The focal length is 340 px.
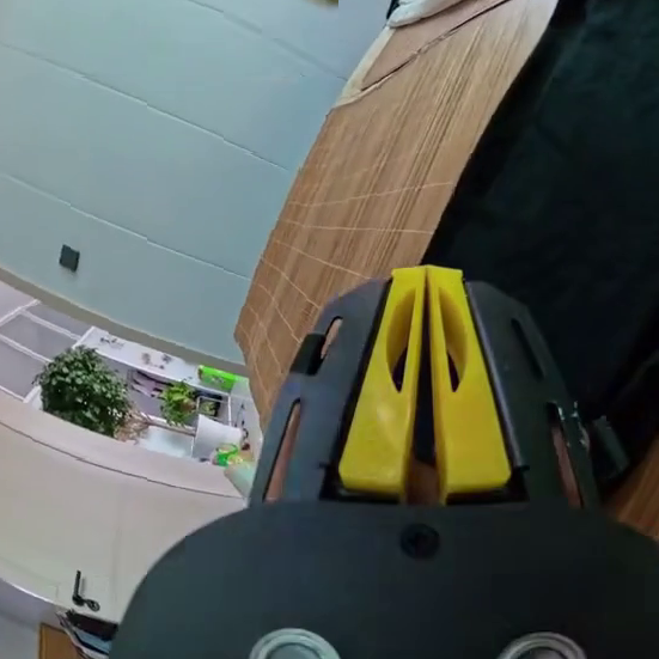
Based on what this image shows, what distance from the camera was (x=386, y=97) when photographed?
0.660 metres

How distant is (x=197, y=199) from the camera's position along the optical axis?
169.9 centimetres

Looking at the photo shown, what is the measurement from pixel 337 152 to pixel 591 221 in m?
0.873

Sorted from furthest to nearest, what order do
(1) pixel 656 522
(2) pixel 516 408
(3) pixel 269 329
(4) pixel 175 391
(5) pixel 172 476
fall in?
1. (4) pixel 175 391
2. (5) pixel 172 476
3. (3) pixel 269 329
4. (1) pixel 656 522
5. (2) pixel 516 408

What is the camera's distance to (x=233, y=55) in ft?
4.803

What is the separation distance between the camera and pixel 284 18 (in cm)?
143.7

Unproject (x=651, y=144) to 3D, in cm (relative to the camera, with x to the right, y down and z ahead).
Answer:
(17.5, -10.1, 10.9)

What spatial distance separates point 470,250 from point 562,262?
93 mm

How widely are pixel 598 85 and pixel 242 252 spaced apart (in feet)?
6.143

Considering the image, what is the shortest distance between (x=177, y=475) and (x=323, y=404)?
2.812 meters

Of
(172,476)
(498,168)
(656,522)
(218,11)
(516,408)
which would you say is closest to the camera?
(516,408)

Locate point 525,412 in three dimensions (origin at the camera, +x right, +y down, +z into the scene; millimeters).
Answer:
(43, 20, 67)

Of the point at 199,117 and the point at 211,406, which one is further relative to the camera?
the point at 211,406

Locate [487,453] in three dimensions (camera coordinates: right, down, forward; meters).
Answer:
(0.032, 0.027, 0.064)

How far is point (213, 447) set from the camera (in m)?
3.126

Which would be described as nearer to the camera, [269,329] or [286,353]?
[286,353]

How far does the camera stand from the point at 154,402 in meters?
4.217

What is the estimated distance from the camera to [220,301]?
75.70 inches

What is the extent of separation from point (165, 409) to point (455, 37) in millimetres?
4151

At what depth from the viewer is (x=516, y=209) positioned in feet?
0.680

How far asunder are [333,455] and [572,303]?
0.543 feet

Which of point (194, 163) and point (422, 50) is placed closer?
point (422, 50)

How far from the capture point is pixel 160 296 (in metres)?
1.805
